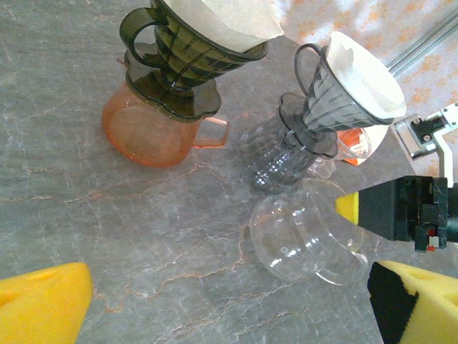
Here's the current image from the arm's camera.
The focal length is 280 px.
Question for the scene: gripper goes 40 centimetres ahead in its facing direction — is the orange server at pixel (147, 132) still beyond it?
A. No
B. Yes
A.
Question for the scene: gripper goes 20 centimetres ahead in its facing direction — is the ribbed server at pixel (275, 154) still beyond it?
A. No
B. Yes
B.
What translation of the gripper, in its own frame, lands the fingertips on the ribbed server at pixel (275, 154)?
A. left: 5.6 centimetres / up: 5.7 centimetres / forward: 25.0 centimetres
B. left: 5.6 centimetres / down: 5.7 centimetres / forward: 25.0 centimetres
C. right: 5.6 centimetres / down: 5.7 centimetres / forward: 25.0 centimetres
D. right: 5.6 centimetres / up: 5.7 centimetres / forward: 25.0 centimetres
C.
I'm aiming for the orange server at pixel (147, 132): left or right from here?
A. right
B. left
B.
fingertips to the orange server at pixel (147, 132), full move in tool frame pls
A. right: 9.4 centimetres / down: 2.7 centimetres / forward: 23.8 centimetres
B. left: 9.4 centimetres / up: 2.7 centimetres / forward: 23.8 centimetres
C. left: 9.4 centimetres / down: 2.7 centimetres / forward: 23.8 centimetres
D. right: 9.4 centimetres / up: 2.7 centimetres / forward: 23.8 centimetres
C.
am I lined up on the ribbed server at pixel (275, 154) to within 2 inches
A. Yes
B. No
B.
